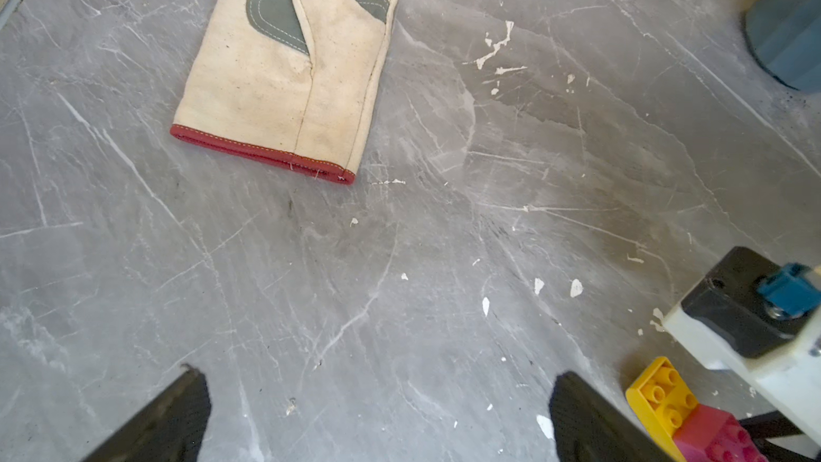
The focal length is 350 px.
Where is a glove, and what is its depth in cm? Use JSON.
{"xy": [278, 102], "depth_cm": 25.3}
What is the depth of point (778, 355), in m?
0.16
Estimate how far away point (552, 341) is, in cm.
24.7
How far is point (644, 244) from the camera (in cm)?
27.9
